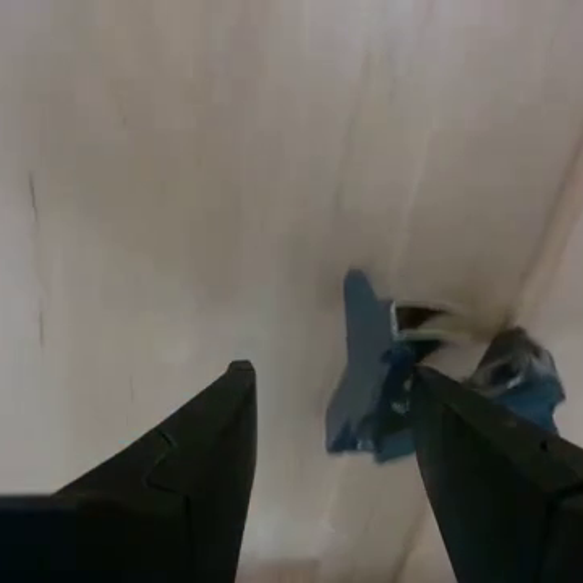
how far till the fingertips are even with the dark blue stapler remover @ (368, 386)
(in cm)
1.2
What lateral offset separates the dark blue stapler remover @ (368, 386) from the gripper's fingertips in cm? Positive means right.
0.9
